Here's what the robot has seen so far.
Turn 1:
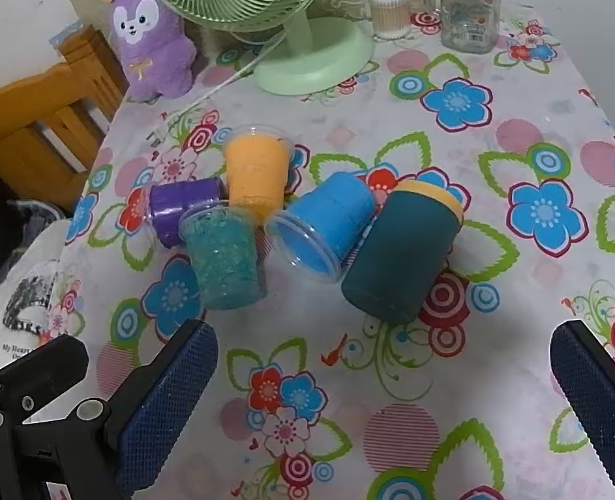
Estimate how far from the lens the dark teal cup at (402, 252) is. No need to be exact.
Approximately 0.29 m

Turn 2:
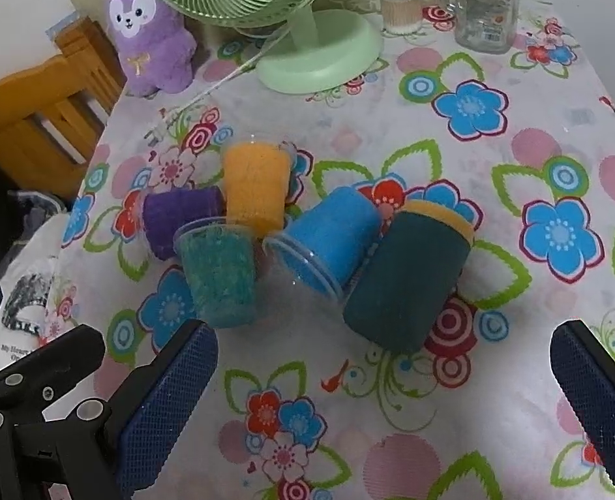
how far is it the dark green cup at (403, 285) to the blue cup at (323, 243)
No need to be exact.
Approximately 0.07 m

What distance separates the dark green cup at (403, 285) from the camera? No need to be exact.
Approximately 0.28 m

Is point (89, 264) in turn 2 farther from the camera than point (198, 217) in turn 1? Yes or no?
Yes

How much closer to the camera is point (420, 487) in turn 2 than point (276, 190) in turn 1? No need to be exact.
0.13 m

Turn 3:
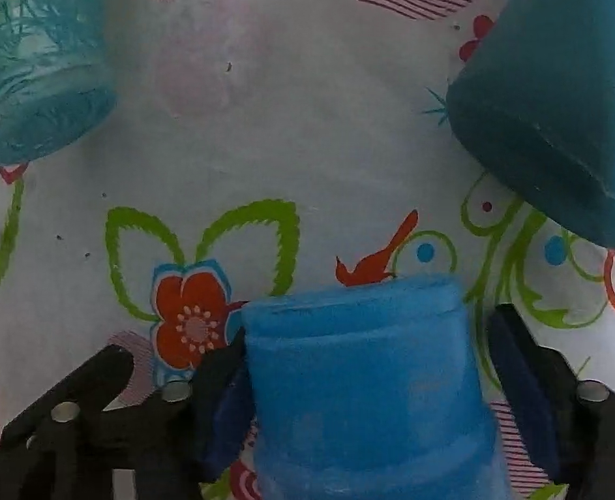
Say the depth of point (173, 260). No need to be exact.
Approximately 0.13 m

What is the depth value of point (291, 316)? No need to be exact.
Approximately 0.08 m

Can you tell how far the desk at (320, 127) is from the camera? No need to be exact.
Approximately 0.12 m

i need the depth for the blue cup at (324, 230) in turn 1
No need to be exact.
Approximately 0.31 m

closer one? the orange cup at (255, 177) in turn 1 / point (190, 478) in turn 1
Point (190, 478) in turn 1

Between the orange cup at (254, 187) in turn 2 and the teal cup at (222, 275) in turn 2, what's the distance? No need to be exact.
Approximately 0.09 m

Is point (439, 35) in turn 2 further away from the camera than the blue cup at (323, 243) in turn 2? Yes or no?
Yes

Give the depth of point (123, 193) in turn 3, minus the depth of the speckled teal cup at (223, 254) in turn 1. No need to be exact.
-0.20 m

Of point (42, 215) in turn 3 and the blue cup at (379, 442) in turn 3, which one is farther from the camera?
Point (42, 215) in turn 3

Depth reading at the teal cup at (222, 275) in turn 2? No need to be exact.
Approximately 0.32 m

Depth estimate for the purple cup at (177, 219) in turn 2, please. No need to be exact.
Approximately 0.36 m

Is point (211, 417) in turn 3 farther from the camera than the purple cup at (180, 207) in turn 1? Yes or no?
No

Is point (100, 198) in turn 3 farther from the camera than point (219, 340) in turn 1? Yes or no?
No

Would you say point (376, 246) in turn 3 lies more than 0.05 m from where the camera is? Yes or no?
Yes

